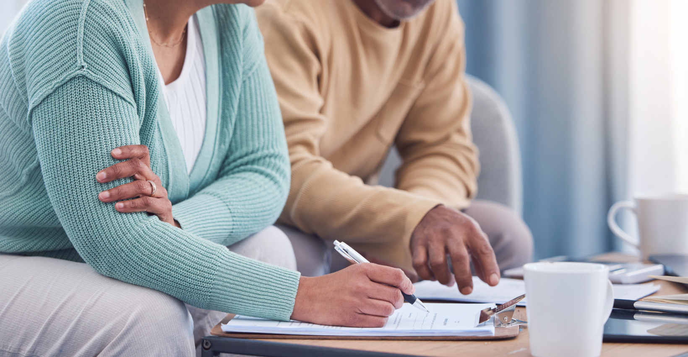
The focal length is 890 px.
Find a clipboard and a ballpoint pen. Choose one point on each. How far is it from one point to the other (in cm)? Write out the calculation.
Clipboard: at (241, 335), depth ≈ 88.6 cm
Ballpoint pen: at (360, 259), depth ≈ 95.9 cm
Gap across the image ≈ 13.8 cm
Depth gap = 95.9 − 88.6 = 7.3 cm
Straight-line distance = √(gap across the image² + depth gap²) = √(13.8² + 7.3²) = 15.6 cm
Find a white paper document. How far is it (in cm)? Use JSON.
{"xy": [394, 326], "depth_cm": 89.0}
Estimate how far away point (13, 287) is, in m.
0.951
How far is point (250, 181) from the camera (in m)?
1.170
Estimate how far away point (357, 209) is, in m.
1.288
